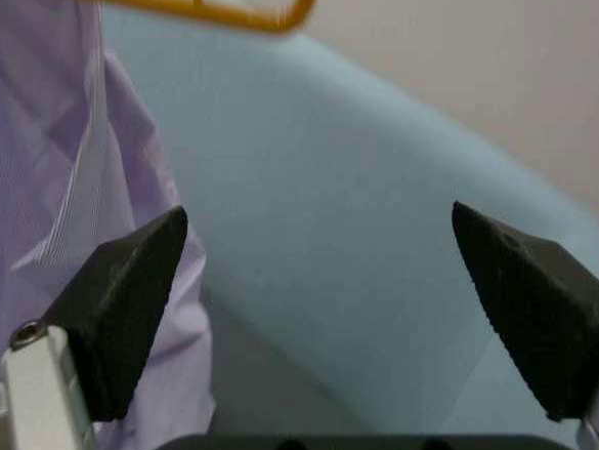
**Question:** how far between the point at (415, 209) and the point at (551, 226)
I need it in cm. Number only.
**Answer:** 16.6

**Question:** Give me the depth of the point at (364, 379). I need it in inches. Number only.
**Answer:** 21.5

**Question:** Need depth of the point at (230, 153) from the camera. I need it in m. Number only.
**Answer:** 0.571

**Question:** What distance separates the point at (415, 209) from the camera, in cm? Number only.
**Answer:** 48.0

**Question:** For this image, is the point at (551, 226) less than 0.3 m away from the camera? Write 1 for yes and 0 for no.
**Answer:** 0

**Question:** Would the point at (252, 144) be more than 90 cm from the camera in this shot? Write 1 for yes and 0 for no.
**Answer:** 0

